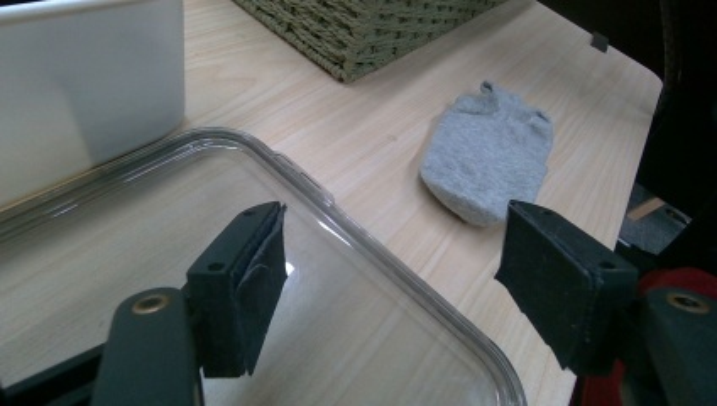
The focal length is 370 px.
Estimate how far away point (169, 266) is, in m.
0.15
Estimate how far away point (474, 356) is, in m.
0.16
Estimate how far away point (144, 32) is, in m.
0.13
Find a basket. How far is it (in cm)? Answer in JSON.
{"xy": [352, 34], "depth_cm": 22.6}
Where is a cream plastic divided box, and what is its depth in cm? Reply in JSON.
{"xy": [93, 51], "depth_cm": 12.2}
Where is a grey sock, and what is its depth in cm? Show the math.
Pixel: (484, 168)
Endpoints: (437, 131), (539, 182)
Apparent span = √((539 − 437)² + (182 − 131)²) = 114 px
True span ≈ 7.1 cm
Depth = focal length × true span ÷ apparent span = 370 × 7.1 ÷ 114 = 23.0 cm
